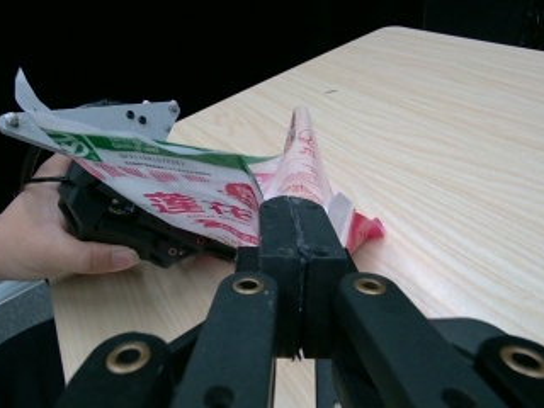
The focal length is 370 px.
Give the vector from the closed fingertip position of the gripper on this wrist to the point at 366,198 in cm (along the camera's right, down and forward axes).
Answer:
(7.8, -1.2, 21.2)

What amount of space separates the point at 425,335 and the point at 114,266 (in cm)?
22.2

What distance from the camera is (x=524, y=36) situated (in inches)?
56.52

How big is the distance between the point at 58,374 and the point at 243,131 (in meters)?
0.317

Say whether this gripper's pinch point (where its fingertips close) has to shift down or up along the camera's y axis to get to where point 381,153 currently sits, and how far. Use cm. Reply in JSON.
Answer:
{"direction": "up", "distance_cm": 5.6}

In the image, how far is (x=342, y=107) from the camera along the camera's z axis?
448 millimetres

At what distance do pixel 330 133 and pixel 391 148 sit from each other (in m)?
0.072

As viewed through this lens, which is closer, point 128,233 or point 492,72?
point 128,233

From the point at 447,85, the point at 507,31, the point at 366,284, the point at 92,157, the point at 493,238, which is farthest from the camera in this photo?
the point at 507,31

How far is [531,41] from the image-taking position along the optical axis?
57.82 inches

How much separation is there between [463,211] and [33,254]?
31.2 cm

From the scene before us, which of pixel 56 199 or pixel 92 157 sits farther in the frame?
pixel 56 199

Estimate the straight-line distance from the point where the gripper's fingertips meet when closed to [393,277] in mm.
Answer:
173

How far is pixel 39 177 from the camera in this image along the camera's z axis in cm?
23.8

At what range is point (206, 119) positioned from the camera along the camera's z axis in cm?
49.0

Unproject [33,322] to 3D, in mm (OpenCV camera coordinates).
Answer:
(-749, 371, 1120)

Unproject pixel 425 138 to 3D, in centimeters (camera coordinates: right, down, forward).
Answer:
(15.2, -6.5, 37.2)

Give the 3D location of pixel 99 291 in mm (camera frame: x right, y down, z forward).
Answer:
(-142, 72, 298)

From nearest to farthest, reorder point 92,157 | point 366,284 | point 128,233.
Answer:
point 366,284
point 92,157
point 128,233

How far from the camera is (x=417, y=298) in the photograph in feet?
0.804

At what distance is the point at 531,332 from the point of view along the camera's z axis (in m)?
0.217

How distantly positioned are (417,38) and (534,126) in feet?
0.890

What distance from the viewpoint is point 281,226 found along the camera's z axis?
9.4 cm

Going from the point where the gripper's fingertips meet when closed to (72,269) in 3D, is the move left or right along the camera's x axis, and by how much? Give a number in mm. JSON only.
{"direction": "left", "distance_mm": 134}

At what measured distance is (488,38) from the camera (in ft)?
4.660

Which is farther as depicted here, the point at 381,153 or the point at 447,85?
the point at 447,85

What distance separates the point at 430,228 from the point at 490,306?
7.1 cm
